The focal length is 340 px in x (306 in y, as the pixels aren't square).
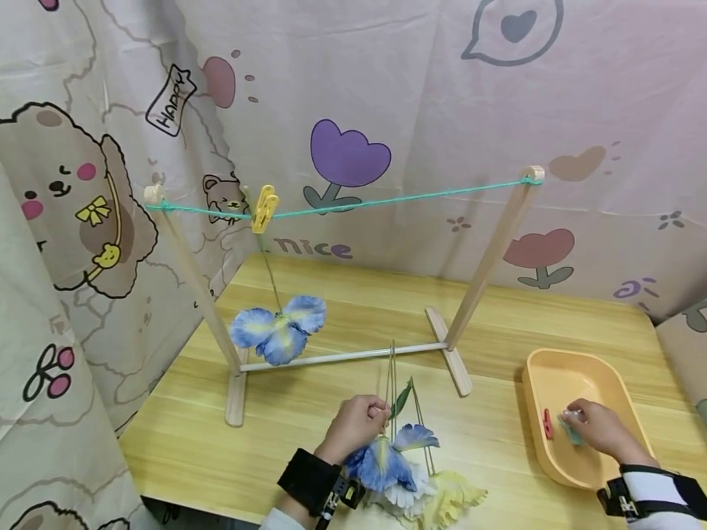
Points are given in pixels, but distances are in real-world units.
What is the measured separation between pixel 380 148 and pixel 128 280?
471mm

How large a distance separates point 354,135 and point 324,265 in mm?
415

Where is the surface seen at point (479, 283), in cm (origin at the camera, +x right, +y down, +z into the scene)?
(19.4, 3.1, 51.2)

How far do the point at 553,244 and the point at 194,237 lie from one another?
725mm

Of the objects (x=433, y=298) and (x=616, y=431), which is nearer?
(x=616, y=431)

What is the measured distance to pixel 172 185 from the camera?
1.945ft

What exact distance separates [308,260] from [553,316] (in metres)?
0.621

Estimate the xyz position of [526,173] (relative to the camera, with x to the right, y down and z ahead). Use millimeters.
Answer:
(198, -116, 381)

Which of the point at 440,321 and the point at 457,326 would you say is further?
the point at 440,321

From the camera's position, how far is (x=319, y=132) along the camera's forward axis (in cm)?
56.9

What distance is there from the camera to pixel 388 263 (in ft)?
2.842

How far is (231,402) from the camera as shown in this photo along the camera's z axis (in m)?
0.604

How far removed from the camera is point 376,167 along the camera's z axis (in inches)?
23.70

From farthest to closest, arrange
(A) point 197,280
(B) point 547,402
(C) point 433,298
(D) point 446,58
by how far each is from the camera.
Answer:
(C) point 433,298
(A) point 197,280
(B) point 547,402
(D) point 446,58

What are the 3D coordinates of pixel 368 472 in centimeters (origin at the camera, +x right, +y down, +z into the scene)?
(2.1, 31.9, 46.5)

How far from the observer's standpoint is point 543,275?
2.489 feet

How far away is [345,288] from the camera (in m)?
0.832

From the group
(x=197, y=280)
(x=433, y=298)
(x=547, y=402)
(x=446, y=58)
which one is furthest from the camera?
(x=433, y=298)

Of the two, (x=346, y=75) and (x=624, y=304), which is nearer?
(x=346, y=75)

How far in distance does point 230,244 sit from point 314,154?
35.7cm

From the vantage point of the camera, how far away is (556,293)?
2.667 ft

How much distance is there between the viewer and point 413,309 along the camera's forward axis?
0.784 metres

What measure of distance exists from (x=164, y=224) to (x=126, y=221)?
8.74 inches
